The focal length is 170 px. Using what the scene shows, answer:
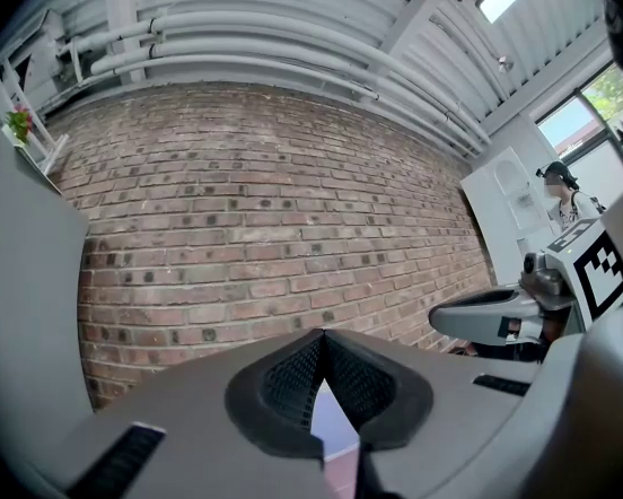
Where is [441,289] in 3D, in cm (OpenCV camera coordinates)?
(68.5, 22.0, 74.4)

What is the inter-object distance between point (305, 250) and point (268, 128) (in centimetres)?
64.1

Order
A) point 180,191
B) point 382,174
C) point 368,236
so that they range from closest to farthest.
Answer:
point 180,191 → point 368,236 → point 382,174

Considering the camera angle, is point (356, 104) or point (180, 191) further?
point (356, 104)

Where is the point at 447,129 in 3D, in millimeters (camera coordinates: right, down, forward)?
(1417, -1292, 1244)

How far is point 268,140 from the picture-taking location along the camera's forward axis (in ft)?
2.292

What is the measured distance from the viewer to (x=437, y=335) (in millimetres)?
649

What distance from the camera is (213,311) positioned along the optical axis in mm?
451

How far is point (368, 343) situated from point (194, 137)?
924 mm

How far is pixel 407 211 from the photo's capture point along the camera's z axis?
32.94 inches

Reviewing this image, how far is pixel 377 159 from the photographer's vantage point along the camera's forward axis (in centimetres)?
90.2

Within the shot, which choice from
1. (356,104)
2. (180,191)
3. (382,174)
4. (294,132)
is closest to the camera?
(180,191)

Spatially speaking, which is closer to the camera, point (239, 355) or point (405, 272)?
point (239, 355)

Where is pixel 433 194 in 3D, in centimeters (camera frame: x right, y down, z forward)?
(86.7, -39.3, 100.3)

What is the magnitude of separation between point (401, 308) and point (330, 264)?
363 mm

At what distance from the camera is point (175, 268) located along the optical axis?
1.480ft

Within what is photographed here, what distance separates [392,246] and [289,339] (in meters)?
0.739

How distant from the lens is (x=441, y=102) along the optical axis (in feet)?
3.074

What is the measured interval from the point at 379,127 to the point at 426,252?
1018 millimetres

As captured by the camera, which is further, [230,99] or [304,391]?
[230,99]

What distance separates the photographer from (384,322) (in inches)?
23.37

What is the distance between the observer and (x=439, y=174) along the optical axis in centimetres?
116.1

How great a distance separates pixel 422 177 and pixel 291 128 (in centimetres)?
95.2
